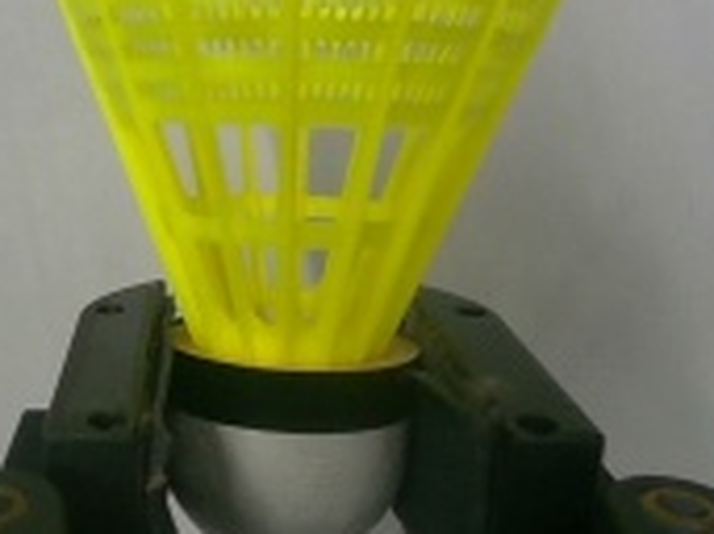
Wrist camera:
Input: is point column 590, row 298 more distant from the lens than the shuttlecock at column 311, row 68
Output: Yes
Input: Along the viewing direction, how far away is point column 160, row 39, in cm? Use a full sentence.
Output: Seen from the camera, point column 160, row 39 lies at a depth of 6 centimetres.
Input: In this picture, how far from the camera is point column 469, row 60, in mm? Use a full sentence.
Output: From the lens, point column 469, row 60 is about 67 millimetres away.
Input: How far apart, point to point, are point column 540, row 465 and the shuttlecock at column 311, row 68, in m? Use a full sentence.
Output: The 3D distance between point column 540, row 465 and the shuttlecock at column 311, row 68 comes to 0.03 metres.
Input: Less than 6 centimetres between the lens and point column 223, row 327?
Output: No
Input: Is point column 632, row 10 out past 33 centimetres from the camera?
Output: No
